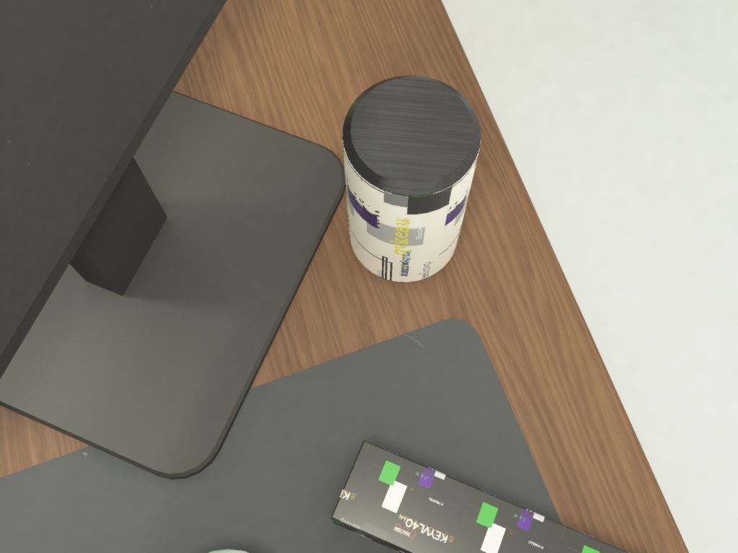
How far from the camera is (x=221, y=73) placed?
537mm

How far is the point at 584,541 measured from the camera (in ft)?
1.287

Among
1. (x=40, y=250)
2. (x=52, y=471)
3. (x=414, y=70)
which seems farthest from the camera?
(x=414, y=70)

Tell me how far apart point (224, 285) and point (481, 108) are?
0.667ft

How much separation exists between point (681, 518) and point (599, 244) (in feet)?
1.354

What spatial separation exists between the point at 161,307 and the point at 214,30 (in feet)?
0.672

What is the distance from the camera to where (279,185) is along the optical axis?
19.45 inches

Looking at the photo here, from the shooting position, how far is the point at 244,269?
47.4 centimetres

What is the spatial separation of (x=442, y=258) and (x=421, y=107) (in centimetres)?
10.8

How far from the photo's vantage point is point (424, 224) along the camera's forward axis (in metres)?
0.403

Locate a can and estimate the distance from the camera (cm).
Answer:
(408,174), 37.1 cm

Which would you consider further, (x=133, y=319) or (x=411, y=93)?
(x=133, y=319)

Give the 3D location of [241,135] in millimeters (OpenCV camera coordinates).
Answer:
(-80, -89, 507)

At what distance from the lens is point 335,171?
1.631ft

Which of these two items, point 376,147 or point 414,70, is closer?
point 376,147

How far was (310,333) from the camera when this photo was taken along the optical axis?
47.2 cm

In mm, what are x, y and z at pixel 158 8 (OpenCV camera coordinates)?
(-96, -122, 367)

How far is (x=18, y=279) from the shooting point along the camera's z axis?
0.341m
